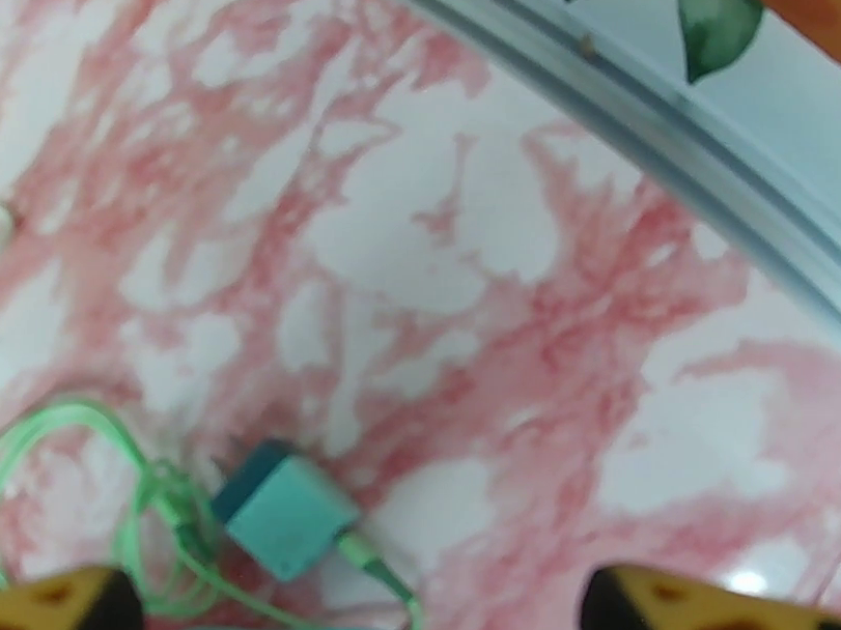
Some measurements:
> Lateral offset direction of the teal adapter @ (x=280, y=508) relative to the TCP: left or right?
Left
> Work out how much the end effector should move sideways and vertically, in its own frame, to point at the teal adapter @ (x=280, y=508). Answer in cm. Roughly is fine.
Left by 3cm / down by 11cm
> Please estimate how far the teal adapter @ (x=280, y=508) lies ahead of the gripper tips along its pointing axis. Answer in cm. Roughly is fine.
Approx. 12cm
